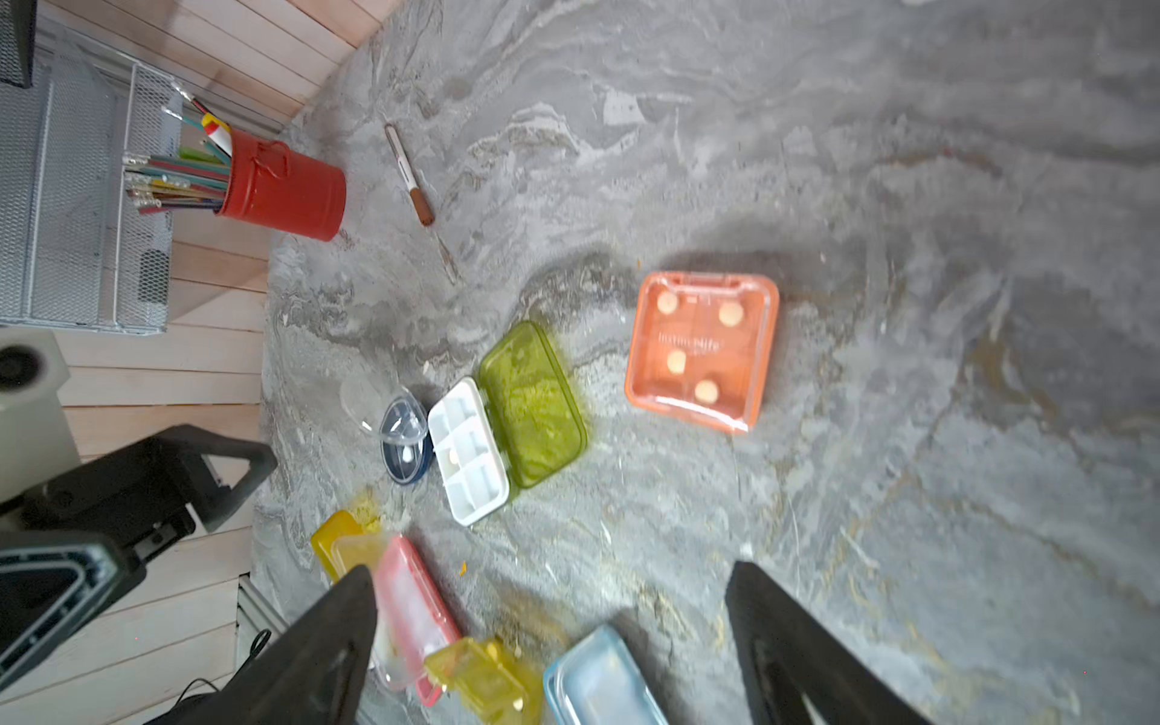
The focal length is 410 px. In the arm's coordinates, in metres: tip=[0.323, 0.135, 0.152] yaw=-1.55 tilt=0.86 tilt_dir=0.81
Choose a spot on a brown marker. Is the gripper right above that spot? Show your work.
Brown marker: at (425, 212)
Going straight down, the gripper lands at: (739, 488)
Offset right in the image ≈ -0.266 m
Offset up in the image ≈ 0.203 m
Image right, in the arm's axes = (cos(yaw), sin(yaw)) = (cos(-1.55), sin(-1.55)) = (0.021, -1.000)
Image up, in the arm's axes = (-sin(yaw), cos(yaw)) = (1.000, 0.021)
Move = offset right × image right + offset up × image up = -0.266 × (0.021, -1.000) + 0.203 × (1.000, 0.021) = (0.197, 0.270) m
New position = tip + move = (0.323, 0.135) + (0.197, 0.270) = (0.520, 0.405) m
Length of the move = √(0.197² + 0.270²) = 0.334 m
Lined up (within 0.02 m)? 0.334 ≥ 0.02, so no
